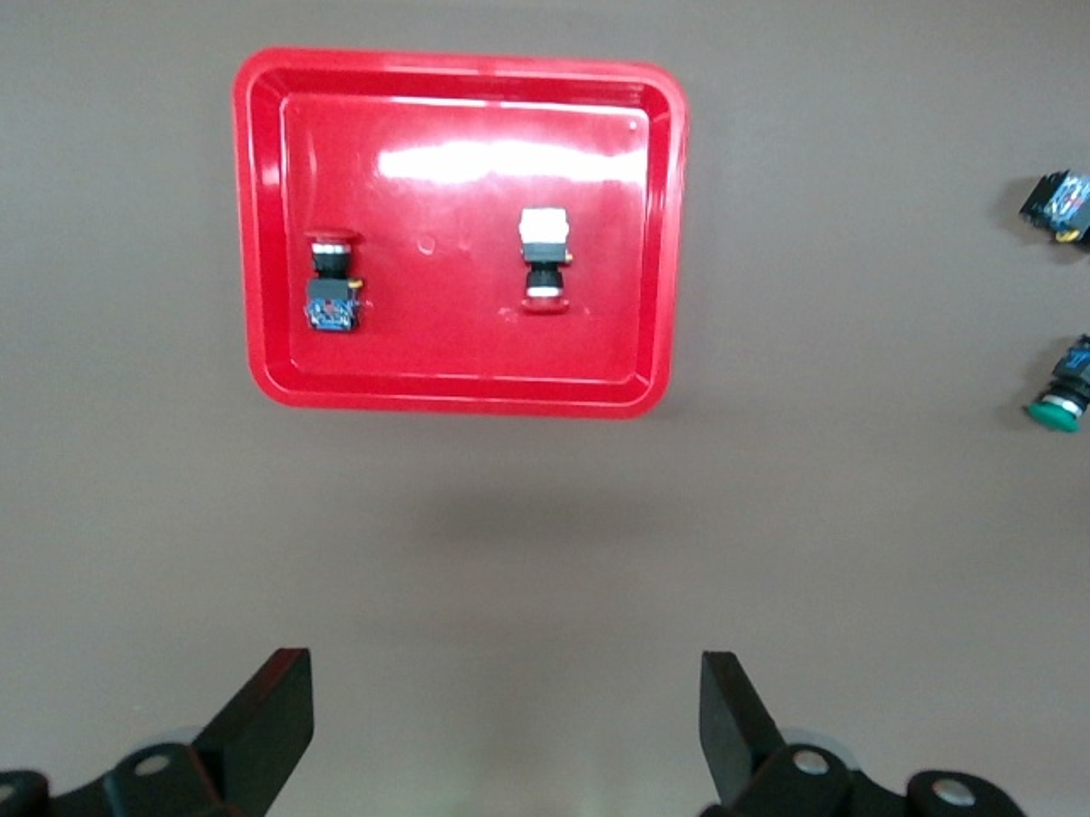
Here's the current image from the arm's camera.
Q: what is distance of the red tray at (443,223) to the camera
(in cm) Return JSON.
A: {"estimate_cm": 52.3}
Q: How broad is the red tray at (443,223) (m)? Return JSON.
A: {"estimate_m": 0.331}
